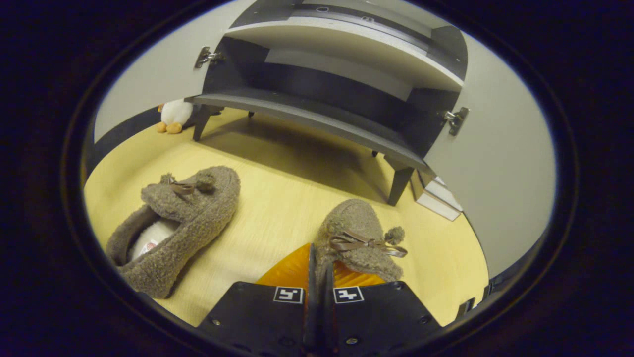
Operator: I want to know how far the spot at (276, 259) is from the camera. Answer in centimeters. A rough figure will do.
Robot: Roughly 15 cm.
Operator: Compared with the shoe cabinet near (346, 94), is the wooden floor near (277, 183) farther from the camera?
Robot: no
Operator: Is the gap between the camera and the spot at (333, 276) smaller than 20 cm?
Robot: yes
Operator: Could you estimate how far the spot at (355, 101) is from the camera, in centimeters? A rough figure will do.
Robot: I'd estimate 42 cm.
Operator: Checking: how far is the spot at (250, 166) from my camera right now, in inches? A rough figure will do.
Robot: Somewhere near 11 in.
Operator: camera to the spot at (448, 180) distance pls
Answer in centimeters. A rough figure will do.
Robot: Somewhere near 16 cm.
